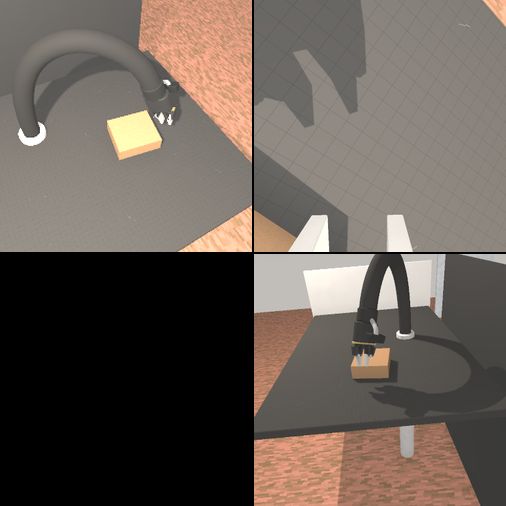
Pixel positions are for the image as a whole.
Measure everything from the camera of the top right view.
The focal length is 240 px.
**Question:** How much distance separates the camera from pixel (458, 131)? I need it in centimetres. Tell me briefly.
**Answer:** Pixel (458, 131) is at a depth of 20.1 centimetres.

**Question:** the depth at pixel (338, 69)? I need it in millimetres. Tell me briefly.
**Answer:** The z-distance from the camera to pixel (338, 69) is 164 millimetres.

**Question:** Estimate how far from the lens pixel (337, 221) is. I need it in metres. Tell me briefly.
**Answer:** The camera sees pixel (337, 221) at a depth of 0.167 metres.

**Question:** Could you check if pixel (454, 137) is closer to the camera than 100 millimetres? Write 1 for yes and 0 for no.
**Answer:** 0

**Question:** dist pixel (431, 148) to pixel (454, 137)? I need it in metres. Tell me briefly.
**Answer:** A straight line from pixel (431, 148) to pixel (454, 137) would be 0.024 metres long.

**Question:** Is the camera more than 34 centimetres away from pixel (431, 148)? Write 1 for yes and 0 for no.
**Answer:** 0

